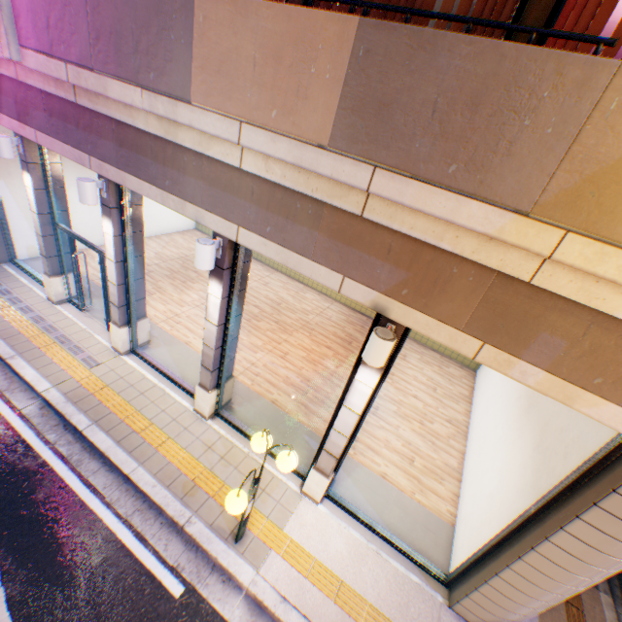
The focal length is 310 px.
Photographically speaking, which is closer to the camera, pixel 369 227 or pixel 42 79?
pixel 369 227

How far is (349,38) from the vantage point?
9.31 ft

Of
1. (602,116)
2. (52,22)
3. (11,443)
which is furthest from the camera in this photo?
(11,443)

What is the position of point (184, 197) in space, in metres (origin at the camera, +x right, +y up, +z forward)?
(-1.97, 1.76, 4.84)

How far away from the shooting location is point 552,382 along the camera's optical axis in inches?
126

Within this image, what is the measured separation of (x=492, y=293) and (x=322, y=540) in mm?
5052

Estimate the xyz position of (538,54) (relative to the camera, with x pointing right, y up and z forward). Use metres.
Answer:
(1.68, 1.88, 2.29)

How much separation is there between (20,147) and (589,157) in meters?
9.71

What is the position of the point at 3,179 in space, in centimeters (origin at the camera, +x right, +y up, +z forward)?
(-862, 369, 871)

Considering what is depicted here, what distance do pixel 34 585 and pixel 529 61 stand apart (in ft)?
26.6

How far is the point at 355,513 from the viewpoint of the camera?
5891mm

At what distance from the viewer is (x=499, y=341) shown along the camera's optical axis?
3322mm

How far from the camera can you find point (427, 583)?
530 centimetres

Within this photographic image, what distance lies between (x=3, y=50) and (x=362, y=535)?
1043 centimetres

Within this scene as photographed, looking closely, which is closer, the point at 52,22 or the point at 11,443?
the point at 52,22

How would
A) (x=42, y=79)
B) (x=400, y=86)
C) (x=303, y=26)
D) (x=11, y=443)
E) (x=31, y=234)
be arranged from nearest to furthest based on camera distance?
(x=400, y=86) → (x=303, y=26) → (x=42, y=79) → (x=11, y=443) → (x=31, y=234)

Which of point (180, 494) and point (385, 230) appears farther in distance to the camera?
point (180, 494)

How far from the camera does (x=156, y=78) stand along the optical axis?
13.3 feet

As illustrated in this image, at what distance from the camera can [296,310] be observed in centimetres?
1159

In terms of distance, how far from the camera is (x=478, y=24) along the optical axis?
7.97ft

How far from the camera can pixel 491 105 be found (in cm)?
252

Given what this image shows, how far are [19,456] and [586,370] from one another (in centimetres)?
852

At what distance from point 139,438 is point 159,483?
1.06 meters
